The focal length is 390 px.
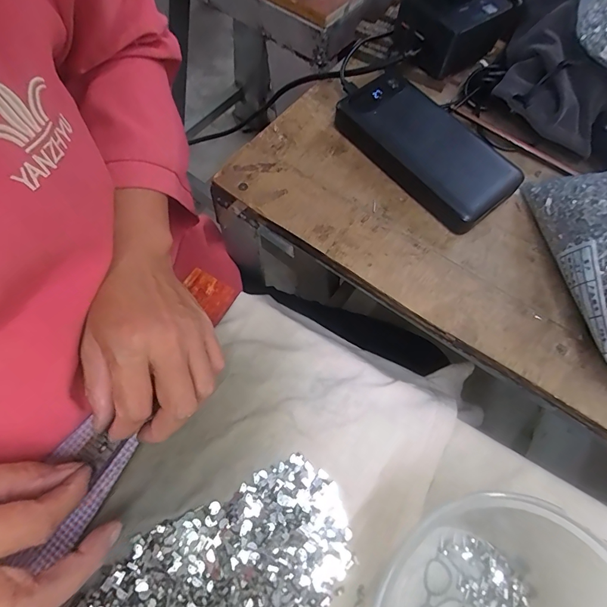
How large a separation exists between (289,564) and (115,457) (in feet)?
0.424

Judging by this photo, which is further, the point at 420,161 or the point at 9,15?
the point at 420,161

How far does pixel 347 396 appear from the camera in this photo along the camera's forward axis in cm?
28.0

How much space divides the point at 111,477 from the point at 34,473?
46 millimetres

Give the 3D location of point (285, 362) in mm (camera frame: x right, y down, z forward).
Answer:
(-13, 43, 292)

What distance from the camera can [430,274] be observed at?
29.2 centimetres

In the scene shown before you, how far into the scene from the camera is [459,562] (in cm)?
25.2

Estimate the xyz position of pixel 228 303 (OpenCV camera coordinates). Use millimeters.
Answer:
(-61, 0, 320)

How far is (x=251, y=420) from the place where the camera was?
0.271 meters

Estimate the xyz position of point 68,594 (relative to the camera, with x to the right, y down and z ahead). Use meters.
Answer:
(-0.110, 0.136, 0.192)

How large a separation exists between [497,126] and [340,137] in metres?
0.142

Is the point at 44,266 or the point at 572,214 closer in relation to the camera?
the point at 44,266

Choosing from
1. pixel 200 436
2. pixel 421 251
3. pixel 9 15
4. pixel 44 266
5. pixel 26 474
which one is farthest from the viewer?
pixel 421 251

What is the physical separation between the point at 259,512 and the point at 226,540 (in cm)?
2.4

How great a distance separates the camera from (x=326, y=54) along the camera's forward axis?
1.711 ft

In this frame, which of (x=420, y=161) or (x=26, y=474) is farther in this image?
(x=420, y=161)

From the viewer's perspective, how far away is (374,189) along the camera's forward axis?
32.8cm

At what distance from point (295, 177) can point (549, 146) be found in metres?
0.221

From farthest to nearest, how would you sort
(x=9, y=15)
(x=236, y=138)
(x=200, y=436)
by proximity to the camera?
1. (x=236, y=138)
2. (x=200, y=436)
3. (x=9, y=15)

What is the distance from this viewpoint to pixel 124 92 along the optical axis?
276 mm

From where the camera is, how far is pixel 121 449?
0.266m

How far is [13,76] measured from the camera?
0.531 feet

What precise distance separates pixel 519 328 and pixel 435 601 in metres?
0.184
